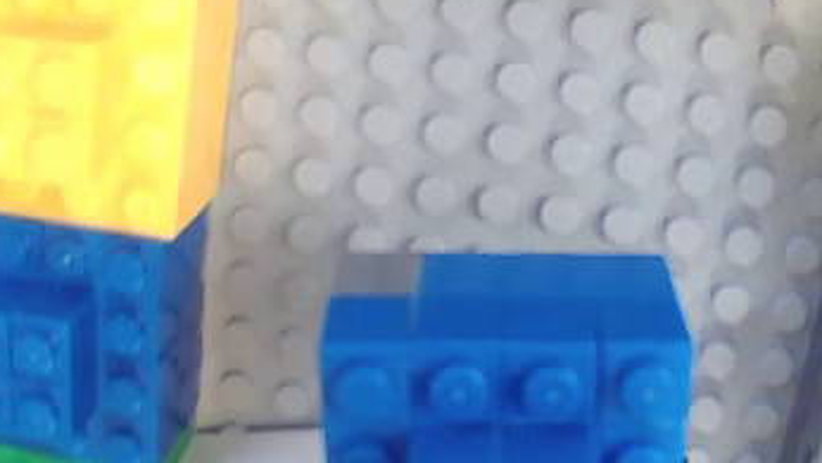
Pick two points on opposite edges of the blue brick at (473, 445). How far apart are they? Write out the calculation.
Real size ≈ 3.2 cm
Opposite edges: (329, 445), (685, 445)
Size in the image = 685 - 329 = 356 px
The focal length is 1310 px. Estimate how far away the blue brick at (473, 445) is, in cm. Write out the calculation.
Distance = focal length * real size / size in the image = 1310 * 3.2 / 356 = 11.8 cm
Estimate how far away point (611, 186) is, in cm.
16.7
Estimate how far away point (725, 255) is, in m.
0.168
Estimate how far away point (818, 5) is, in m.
0.156
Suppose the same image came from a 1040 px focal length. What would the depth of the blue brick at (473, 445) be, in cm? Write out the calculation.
Distance = focal length * real size / size in the image = 1040 * 3.2 / 356 = 9.3 cm
